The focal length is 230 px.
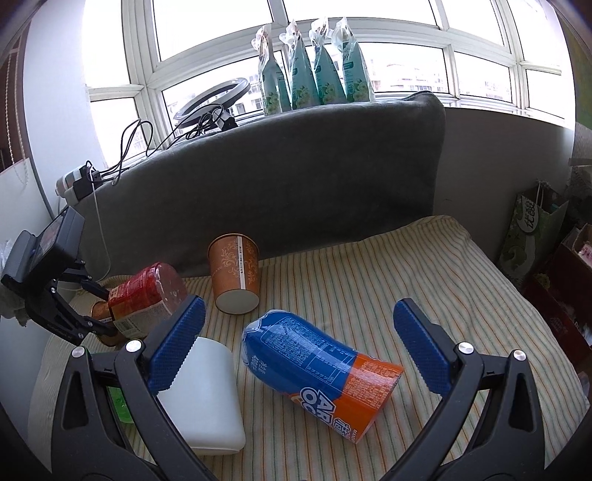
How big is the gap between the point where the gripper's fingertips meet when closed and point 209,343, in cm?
9.7

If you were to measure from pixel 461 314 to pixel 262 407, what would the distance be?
0.212 metres

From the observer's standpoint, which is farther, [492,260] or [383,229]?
[492,260]

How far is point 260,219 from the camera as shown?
344mm

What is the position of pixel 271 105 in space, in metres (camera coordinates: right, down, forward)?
(-0.056, -0.271, 0.422)

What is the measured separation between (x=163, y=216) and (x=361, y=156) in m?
0.324

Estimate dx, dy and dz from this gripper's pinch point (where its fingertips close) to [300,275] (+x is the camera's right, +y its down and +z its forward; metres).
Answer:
(0.002, 0.017, 0.162)

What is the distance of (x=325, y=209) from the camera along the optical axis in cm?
34.4

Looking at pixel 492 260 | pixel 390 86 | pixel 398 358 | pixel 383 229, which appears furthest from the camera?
pixel 390 86

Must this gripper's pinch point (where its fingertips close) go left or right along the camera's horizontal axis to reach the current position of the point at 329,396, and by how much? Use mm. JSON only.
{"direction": "right", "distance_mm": 18}

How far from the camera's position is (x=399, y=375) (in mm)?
112

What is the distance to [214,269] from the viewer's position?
256 millimetres

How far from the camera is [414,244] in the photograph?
279 millimetres

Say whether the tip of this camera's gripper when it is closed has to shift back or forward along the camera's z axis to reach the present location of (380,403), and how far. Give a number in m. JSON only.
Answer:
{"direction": "back", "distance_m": 0.033}

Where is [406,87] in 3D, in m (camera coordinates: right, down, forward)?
(0.565, -0.764, 0.901)

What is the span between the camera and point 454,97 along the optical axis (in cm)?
86.4

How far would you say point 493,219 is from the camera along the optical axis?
384mm

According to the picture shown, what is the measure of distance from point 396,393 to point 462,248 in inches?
8.15

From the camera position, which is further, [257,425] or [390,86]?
[390,86]

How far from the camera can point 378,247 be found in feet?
0.957

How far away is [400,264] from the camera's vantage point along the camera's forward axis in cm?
25.8

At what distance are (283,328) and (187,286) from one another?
0.225 m

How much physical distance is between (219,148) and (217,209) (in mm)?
92

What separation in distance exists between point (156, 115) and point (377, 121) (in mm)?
1069

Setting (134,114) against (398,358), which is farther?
(134,114)

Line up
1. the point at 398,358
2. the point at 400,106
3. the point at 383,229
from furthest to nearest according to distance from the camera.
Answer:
the point at 383,229
the point at 400,106
the point at 398,358

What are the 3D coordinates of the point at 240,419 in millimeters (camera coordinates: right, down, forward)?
(-43, 140, 126)
